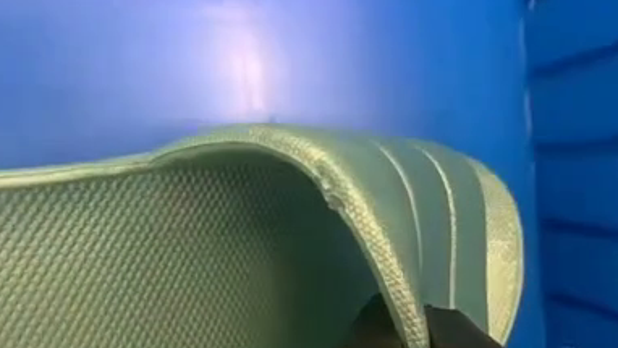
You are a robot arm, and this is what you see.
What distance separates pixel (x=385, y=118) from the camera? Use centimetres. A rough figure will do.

21 cm

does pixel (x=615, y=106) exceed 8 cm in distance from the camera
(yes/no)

yes

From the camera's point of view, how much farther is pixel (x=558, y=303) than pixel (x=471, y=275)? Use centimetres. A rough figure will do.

6 cm

